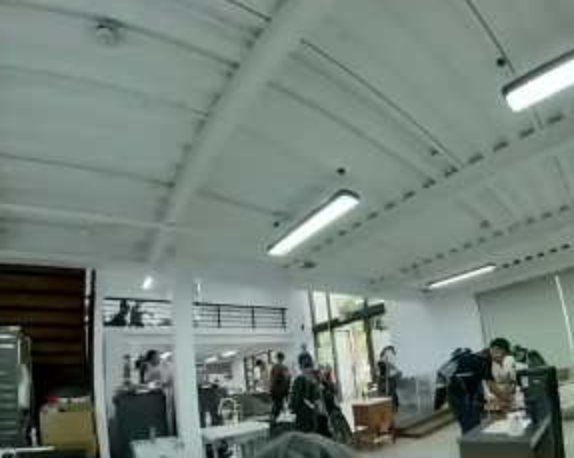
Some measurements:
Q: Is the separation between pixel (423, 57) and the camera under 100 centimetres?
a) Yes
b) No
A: b)
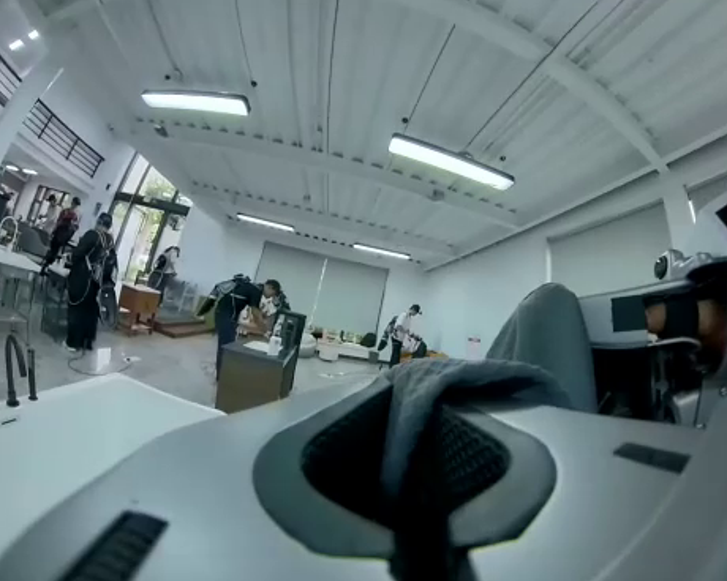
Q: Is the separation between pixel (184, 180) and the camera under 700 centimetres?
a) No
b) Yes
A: b)
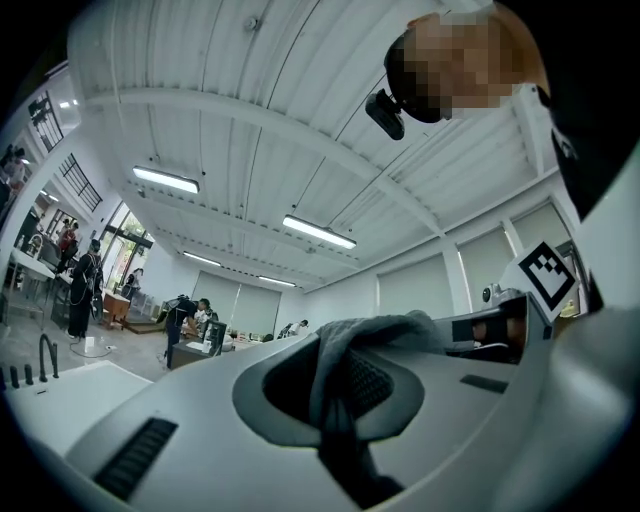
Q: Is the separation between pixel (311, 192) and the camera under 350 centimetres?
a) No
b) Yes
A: b)
